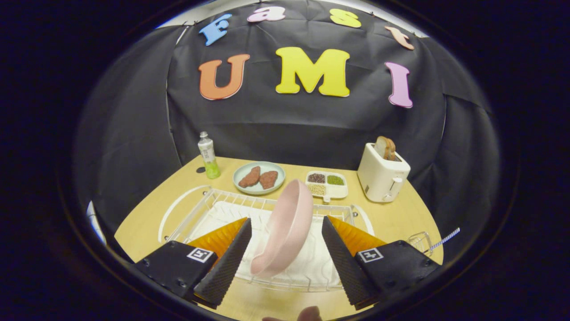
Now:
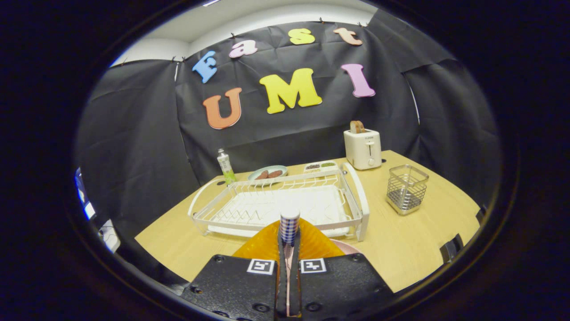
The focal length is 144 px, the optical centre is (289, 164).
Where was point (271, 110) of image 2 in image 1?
[281, 89]
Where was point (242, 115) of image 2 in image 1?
[242, 87]
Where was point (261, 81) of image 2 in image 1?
[278, 51]
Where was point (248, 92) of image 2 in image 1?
[257, 61]
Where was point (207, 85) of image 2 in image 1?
[209, 48]
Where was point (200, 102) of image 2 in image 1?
[196, 66]
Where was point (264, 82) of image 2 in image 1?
[282, 54]
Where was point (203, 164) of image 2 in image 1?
[186, 138]
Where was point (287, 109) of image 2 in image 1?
[303, 92]
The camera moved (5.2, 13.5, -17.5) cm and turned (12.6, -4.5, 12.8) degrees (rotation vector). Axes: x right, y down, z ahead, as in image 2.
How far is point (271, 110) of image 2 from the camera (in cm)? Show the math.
Match in image 1: (281, 89)
Lens distortion: too large to triangulate
Estimated depth ≈ 84.9 cm
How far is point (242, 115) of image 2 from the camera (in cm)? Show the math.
Match in image 1: (242, 87)
Lens distortion: too large to triangulate
Estimated depth ≈ 86.7 cm
